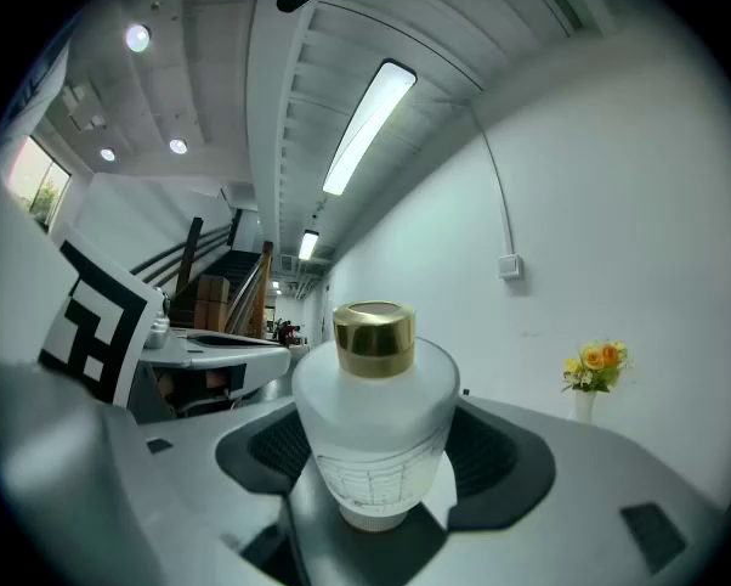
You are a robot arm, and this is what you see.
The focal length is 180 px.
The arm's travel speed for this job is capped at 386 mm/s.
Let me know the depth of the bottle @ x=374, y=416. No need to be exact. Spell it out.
Five centimetres.
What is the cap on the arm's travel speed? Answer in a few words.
386 mm/s
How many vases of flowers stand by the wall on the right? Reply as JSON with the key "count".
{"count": 1}
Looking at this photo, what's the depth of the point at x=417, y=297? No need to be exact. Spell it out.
One hundred eighteen centimetres.
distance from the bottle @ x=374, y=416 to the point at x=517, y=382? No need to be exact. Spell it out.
Seventy-nine centimetres.
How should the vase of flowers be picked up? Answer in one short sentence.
Grip the vase gently by its body and keep it upright so the blooms aren't crushed.
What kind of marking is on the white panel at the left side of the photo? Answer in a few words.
Black and white blocky, square-edged pattern
